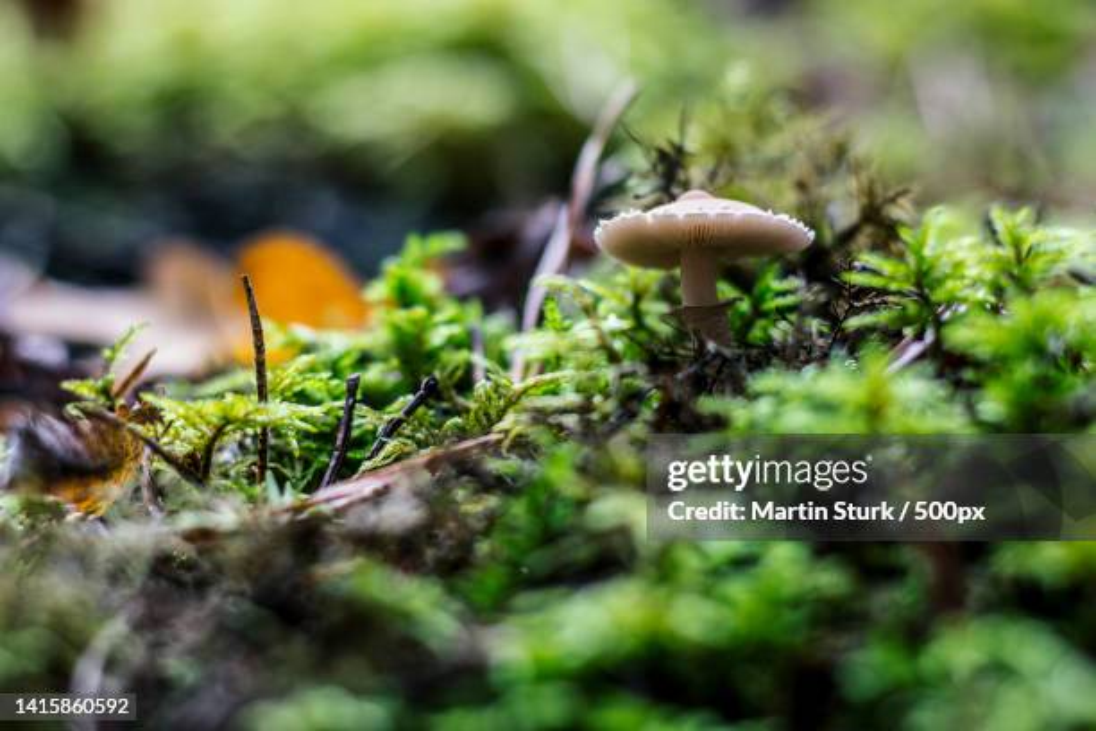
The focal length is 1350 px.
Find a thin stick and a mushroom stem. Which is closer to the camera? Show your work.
Thin stick: pixel (572, 210), depth ≈ 24.1 cm
Mushroom stem: pixel (702, 296), depth ≈ 18.1 cm
Compare the depths: 18.1 < 24.1
Closer to the camera: mushroom stem
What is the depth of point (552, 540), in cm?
14.8
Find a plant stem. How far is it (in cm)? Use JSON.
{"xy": [258, 377], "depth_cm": 17.2}
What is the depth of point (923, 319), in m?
0.168
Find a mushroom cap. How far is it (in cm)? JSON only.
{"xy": [699, 232], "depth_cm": 17.5}
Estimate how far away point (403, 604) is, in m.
0.137
